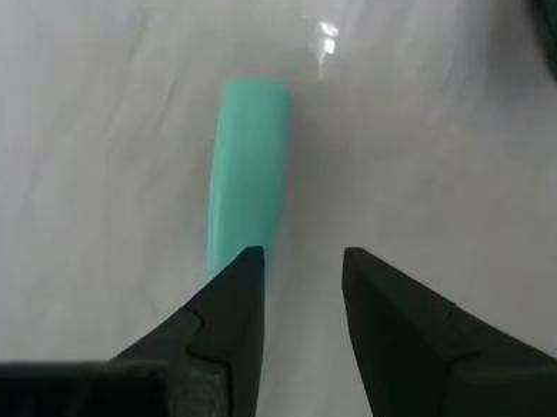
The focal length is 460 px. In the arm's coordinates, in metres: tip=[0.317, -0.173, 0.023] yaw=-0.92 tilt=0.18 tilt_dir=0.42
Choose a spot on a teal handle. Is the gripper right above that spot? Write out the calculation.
Teal handle: at (249, 163)
Going straight down, the gripper lands at: (294, 234)
Error right in the picture ≈ -0.014 m
Error up in the picture ≈ 0.023 m
Picture right, in the arm's axes = (cos(yaw), sin(yaw)) = (cos(-0.92), sin(-0.92)) = (0.606, -0.796)
Picture up, in the arm's axes = (-sin(yaw), cos(yaw)) = (0.796, 0.606)
Move = error right × picture right + error up × picture up = -0.014 × (0.606, -0.796) + 0.023 × (0.796, 0.606) = (0.010, 0.025) m
Target = tip + move = (0.317, -0.173) + (0.010, 0.025) = (0.327, -0.148) m
Distance to move = √(0.010² + 0.025²) = 0.027 m
Lined up (within 0.02 m)? 0.027 ≥ 0.02, so no
